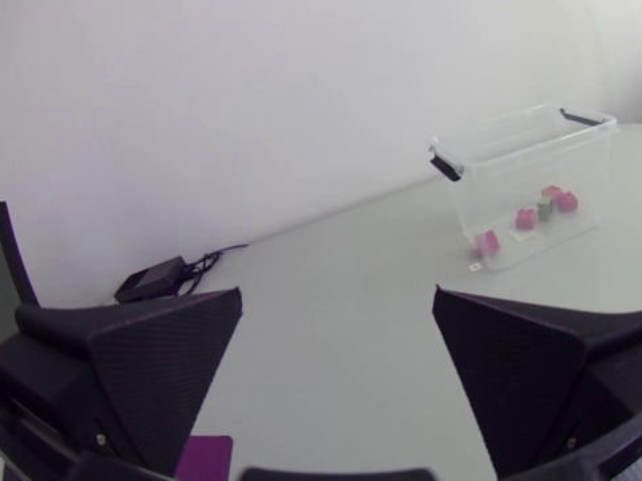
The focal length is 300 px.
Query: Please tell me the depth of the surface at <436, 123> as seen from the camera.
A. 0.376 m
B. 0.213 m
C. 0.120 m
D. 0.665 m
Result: D. 0.665 m
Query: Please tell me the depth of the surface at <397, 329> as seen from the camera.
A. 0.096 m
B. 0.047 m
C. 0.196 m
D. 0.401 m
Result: D. 0.401 m
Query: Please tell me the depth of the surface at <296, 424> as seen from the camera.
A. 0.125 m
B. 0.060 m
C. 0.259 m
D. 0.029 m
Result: C. 0.259 m
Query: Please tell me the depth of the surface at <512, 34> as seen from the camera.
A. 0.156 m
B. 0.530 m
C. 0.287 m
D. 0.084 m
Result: B. 0.530 m
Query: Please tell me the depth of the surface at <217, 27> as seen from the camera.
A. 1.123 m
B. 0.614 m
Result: B. 0.614 m
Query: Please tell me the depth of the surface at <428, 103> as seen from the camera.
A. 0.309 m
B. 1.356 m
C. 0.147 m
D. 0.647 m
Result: D. 0.647 m
